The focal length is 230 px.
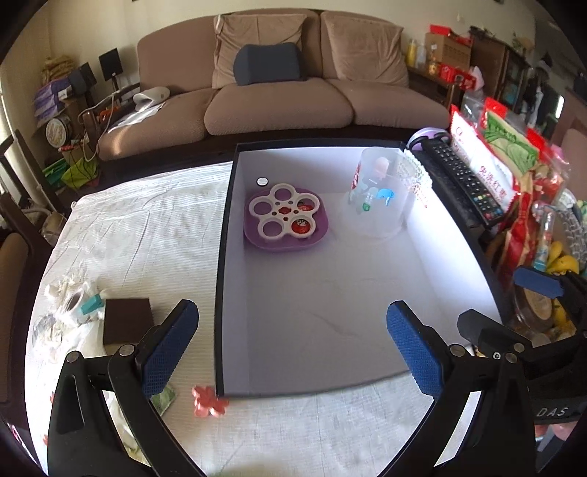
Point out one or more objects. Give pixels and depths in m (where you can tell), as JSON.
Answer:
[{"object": "white flower-shaped insert", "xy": [285, 217], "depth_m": 0.361}, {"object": "brown sofa", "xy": [279, 92], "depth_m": 0.859}, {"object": "clear plastic cup", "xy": [382, 198]}, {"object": "black-rimmed box", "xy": [223, 279], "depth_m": 0.184}, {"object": "brown box", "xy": [127, 319], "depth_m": 0.209}]

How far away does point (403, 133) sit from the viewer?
0.939 m

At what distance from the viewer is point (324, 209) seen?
14.76 inches

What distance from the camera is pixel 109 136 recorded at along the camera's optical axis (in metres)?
0.732

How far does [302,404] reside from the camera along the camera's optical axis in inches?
8.08

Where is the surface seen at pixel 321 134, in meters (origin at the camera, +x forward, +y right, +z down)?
(0.892, 0.129, -0.437)

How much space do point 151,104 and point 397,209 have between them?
125.1 cm

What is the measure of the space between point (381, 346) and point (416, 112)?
109.6cm

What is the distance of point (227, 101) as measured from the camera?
836mm

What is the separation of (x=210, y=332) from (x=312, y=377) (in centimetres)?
14.0

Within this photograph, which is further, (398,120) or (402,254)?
(398,120)

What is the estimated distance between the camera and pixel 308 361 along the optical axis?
0.800 feet

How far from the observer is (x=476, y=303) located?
0.640ft

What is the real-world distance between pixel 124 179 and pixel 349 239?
1096 mm

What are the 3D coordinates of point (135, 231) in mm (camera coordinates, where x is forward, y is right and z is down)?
(367, -304, -10)

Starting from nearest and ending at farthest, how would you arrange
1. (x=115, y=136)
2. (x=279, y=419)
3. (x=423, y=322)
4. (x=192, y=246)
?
(x=279, y=419), (x=423, y=322), (x=192, y=246), (x=115, y=136)

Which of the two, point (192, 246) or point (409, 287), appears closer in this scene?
point (409, 287)

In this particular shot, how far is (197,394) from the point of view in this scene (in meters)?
0.187
